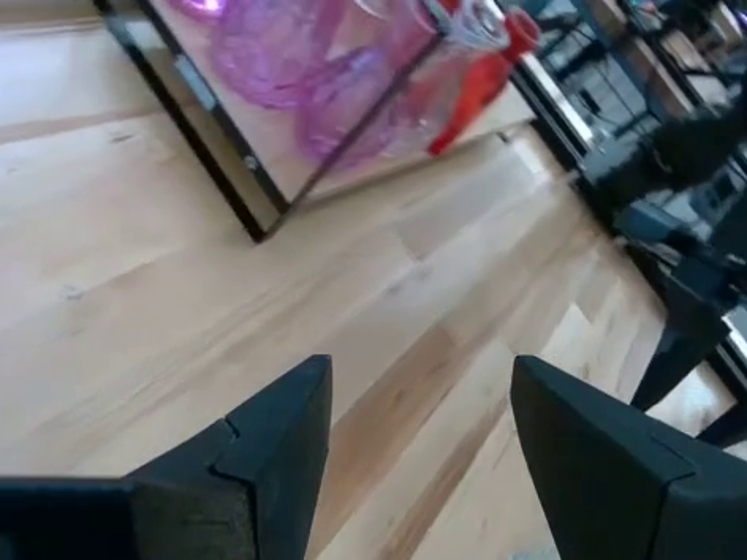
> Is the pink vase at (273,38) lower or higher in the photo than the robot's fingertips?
Higher.
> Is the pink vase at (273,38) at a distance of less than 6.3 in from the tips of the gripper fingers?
No.
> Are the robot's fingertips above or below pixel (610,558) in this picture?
Above.
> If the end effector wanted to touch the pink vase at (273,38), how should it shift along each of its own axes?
Left: 2.9 in / up: 3.6 in / forward: 8.9 in.
